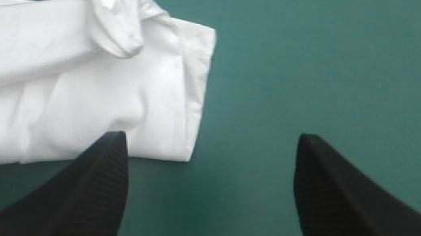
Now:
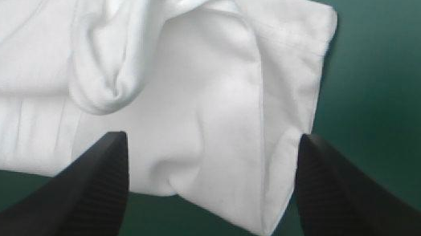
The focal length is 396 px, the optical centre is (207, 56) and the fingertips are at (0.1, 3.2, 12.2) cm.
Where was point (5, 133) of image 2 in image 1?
out of view
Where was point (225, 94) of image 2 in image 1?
[160, 75]
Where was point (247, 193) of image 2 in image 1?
[175, 133]
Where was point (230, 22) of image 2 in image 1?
[166, 30]
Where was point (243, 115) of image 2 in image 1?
[172, 86]
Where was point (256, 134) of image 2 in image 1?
[181, 96]
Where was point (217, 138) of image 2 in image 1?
[154, 101]
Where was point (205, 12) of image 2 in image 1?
[153, 22]
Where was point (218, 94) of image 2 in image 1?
[154, 75]
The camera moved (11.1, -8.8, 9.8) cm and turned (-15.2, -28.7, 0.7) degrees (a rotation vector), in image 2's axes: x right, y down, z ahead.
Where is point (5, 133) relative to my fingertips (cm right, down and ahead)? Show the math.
Same point in image 1: out of view, so can't triangulate
Depth by eye ≈ 27.8 cm
Right of the camera = (x − centre x) × depth / focal length = (5 − 207) × 27.8 / 396 = -14.2 cm
Down from the camera = (y − centre y) × depth / focal length = (133 − 56) × 27.8 / 396 = 5.4 cm
From the fingertips = (right, down, depth) − fingertips = (-14.2, 5.4, 27.8) − (0.1, 3.2, 12.2) = (-14.3, 2.2, 15.6) cm
Would closing now pinch that exact spot? no
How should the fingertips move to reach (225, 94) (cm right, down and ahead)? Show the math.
Same point in image 1: (160, 75)
Lens distortion: small
Without the rotation = (160, 75) rotated by (15.2, 28.7, -0.7) degrees = (369, -37)
Parallax in x = 369 − 225 = 144 px
Pixels from centre = 369 − 207 = 162 px
Depth = (focal length × move right − pixels from centre × move ahead) / parallax = (396 × 11.1 − 162 × 9.8) / 144 = (4395.6 − 1587.6) / 144 = 2808 / 144 = 19.5 cm
Right of the camera = (x − centre x) × depth / focal length = (225 − 207) × 19.5 / 396 = 0.9 cm
Down from the camera = (y − centre y) × depth / focal length = (94 − 56) × 19.5 / 396 = 1.9 cm
From the fingertips = (right, down, depth) − fingertips = (0.9, 1.9, 19.5) − (0.1, 3.2, 12.2) = (0.8, -1.3, 7.3) cm
Would closing now pinch that exact spot? no
